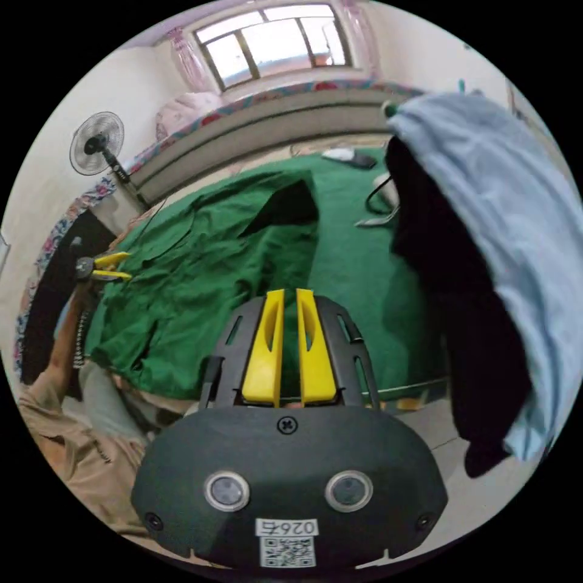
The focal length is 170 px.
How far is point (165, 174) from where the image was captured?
1.08 meters

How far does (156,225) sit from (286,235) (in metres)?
0.74

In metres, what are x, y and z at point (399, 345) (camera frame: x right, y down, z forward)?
(0.168, 0.081, 0.227)

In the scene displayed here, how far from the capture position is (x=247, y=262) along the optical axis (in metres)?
0.35

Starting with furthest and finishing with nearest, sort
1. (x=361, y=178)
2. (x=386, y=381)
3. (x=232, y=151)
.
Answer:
(x=232, y=151) → (x=361, y=178) → (x=386, y=381)

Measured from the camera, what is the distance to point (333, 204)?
39.2 cm

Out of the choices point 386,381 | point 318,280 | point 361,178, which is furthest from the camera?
point 361,178

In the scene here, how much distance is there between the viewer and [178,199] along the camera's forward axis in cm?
71.2

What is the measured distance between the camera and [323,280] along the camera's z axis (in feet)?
1.00

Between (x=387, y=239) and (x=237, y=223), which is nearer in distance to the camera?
(x=387, y=239)

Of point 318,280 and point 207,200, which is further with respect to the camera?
point 207,200

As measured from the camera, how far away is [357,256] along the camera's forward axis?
313 mm

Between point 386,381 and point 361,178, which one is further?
point 361,178

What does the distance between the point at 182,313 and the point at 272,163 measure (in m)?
0.66

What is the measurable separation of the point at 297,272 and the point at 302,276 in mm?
12

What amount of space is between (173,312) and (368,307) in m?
0.42

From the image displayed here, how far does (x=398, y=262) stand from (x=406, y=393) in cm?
23.0

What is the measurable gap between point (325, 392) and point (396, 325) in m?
0.24

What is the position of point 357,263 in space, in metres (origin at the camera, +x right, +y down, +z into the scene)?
(0.124, -0.058, 0.306)

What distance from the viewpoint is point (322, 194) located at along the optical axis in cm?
42.2

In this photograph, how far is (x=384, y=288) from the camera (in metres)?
0.27

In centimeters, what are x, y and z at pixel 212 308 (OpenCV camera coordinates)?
(-16.5, 3.0, 33.0)

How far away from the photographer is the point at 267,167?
573mm
